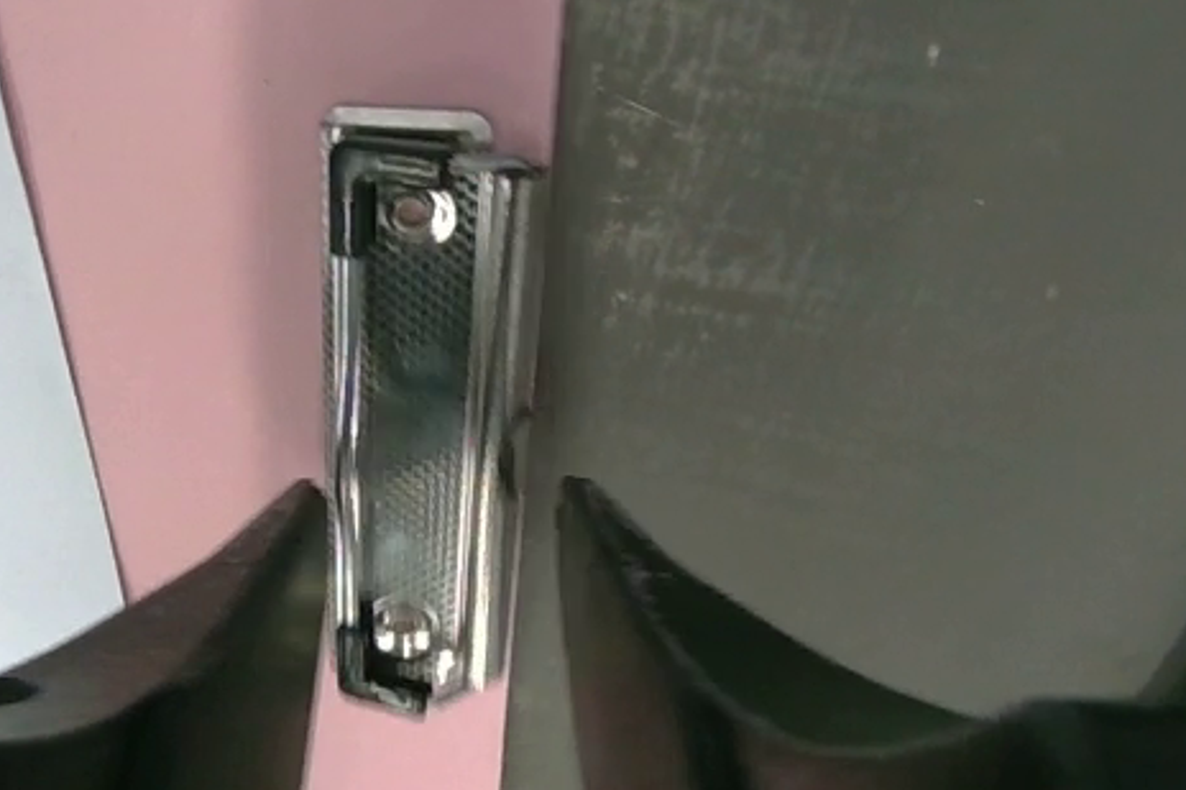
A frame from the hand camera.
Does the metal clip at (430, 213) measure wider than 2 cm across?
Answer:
yes
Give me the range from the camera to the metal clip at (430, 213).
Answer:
0.137 m
